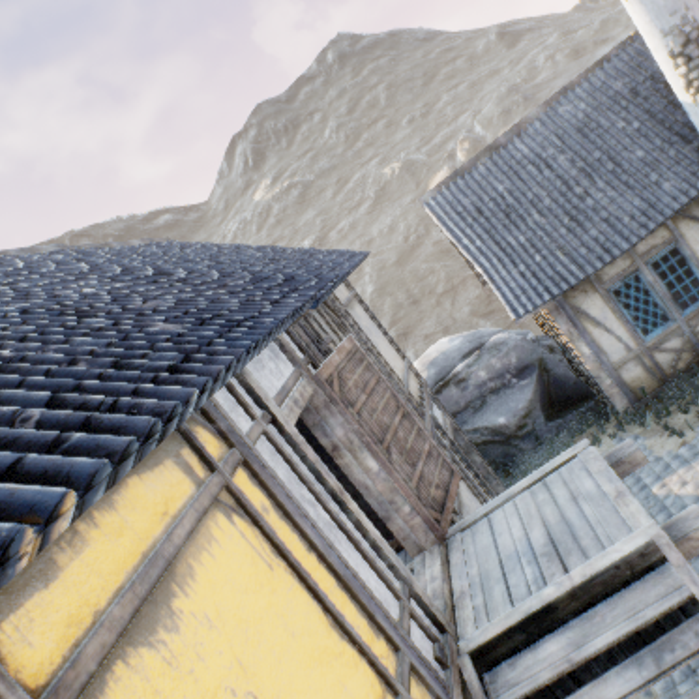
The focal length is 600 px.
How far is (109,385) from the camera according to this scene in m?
2.51

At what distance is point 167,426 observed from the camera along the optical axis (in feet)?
7.51

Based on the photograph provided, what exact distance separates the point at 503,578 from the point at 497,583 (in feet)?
0.22

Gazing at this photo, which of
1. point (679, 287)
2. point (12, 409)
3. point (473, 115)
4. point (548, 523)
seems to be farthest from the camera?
point (473, 115)

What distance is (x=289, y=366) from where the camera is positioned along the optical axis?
233 inches

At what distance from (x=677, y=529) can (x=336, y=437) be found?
10.2 ft

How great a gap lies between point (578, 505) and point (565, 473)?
2.00ft

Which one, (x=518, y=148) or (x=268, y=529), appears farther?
(x=518, y=148)

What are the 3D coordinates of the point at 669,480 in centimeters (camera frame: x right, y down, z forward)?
(520, 210, 967)

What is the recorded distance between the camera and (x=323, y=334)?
7861 millimetres

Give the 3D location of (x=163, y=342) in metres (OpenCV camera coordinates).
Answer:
(-1.04, -0.05, 3.41)

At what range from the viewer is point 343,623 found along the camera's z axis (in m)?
3.70

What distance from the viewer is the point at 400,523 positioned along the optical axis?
6.27 meters

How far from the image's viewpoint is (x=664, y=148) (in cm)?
1125

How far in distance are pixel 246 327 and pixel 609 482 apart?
11.3 ft

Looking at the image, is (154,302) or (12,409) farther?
(154,302)

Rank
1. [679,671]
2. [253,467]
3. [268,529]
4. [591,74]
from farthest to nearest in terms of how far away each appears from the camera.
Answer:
[591,74]
[679,671]
[253,467]
[268,529]

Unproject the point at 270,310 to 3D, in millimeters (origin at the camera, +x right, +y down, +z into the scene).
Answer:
(-602, -317, 4656)

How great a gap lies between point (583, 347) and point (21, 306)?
10.3 m

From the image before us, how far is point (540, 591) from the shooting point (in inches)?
182

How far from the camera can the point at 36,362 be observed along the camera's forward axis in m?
2.90

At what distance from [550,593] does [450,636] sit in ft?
3.07
